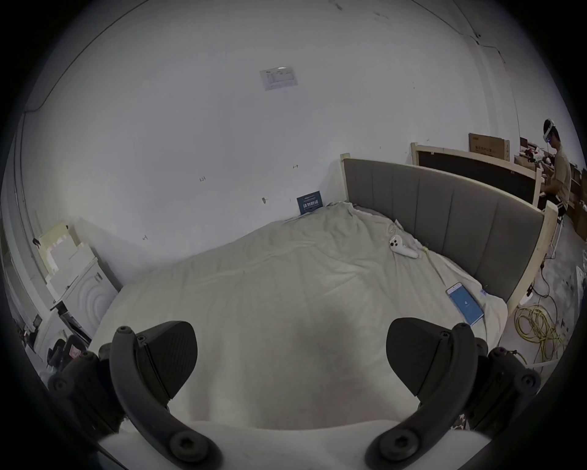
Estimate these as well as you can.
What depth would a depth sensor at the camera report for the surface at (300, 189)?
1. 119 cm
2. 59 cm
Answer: 1.
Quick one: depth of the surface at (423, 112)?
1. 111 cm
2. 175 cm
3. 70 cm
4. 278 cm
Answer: 1.
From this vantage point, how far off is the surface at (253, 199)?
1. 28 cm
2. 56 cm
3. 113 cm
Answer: 3.
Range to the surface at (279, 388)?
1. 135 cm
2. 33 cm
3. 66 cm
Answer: 2.
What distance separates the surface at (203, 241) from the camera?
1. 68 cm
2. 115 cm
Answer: 2.
